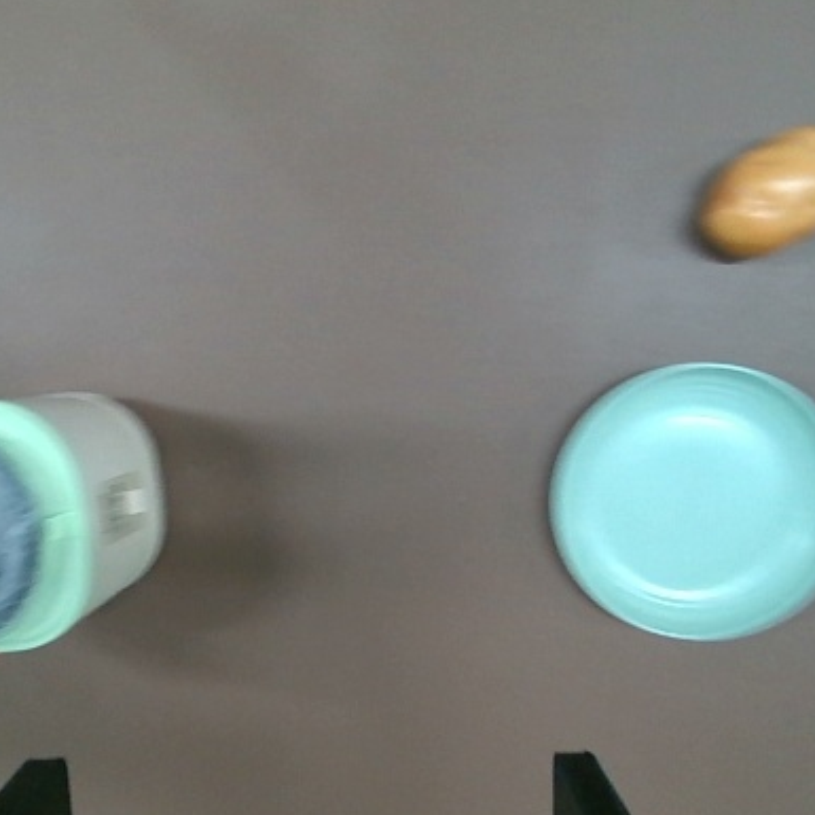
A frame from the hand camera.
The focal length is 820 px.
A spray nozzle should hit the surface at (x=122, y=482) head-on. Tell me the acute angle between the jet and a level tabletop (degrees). 5 deg.
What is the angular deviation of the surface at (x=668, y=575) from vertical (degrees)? 89 deg.
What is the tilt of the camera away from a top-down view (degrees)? 8 deg.
